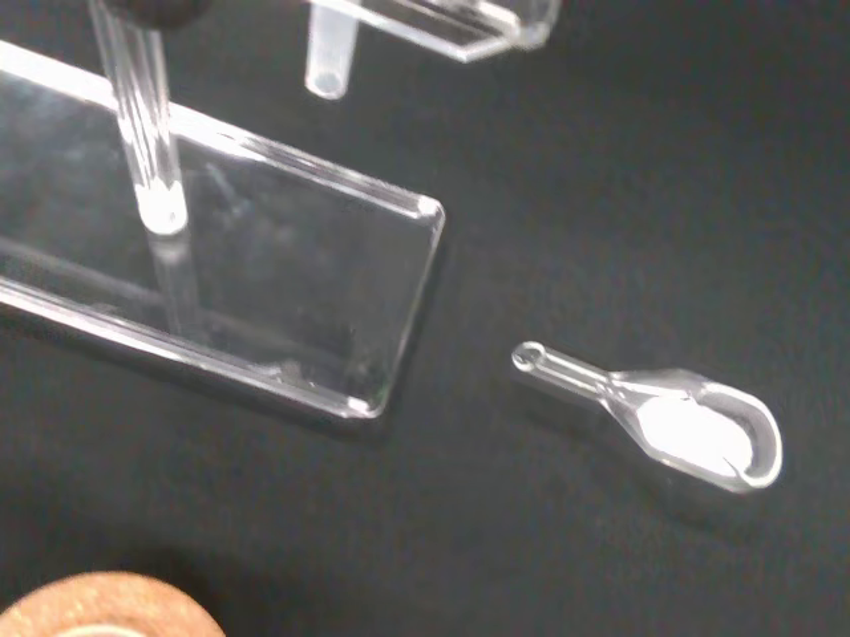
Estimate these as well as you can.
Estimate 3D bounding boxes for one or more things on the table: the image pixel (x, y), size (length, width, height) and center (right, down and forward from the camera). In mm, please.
- clear glass scoop: [697, 426]; [105, 32, 24]; [84, 34, 305] mm

